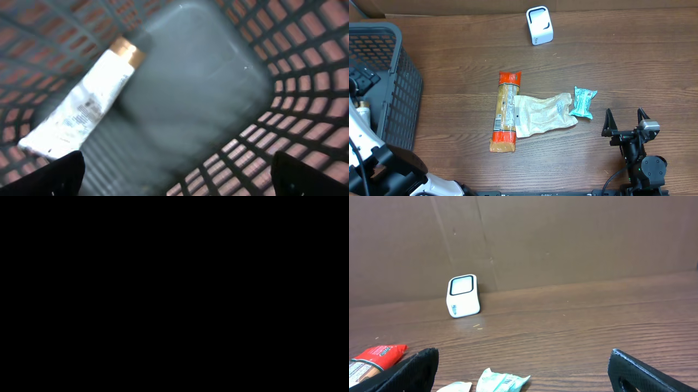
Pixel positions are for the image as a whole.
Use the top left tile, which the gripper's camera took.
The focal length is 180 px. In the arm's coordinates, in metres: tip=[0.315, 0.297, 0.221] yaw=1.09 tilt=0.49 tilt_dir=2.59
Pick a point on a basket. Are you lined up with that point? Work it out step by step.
Basket: pixel (311, 81)
Where the gripper would land: (170, 122)
Gap right in the image ≈ 0.168 m
Gap up in the image ≈ 0.059 m
Image right, in the arm's axes = (cos(yaw), sin(yaw)) = (cos(1.09), sin(1.09)) = (0.462, 0.887)
Image up, in the arm's axes = (-sin(yaw), cos(yaw)) = (-0.887, 0.462)
Move = gap right × image right + gap up × image up = 0.168 × (0.462, 0.887) + 0.059 × (-0.887, 0.462) = (0.025, 0.176) m
New position = tip + move = (0.315, 0.297) + (0.025, 0.176) = (0.340, 0.473) m
Length of the move = √(0.025² + 0.176²) = 0.178 m
Lined up (within 0.02 m)? 0.178 ≥ 0.02, so no
